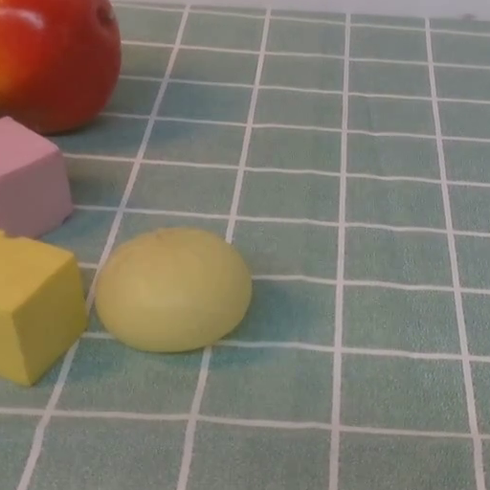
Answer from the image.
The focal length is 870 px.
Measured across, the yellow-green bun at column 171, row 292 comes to 2.2 inches.
